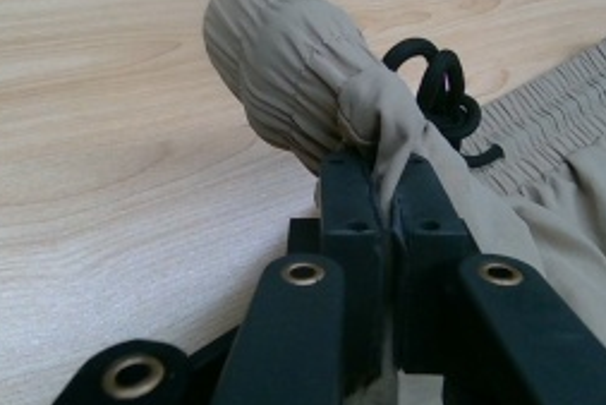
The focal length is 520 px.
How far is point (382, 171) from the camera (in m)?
0.10
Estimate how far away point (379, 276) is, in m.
0.08
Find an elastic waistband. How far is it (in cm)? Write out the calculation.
Pixel: (544, 118)
Edge pixels: (549, 70), (591, 143)
Size in pixels = sqrt((591 - 549)**2 + (143 - 70)**2) = 84 px
True size ~ 5.3 cm
Distance from the camera = focal length * true size / size in pixels = 520 * 5.3 / 84 = 32.8 cm
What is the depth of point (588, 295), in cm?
23.2
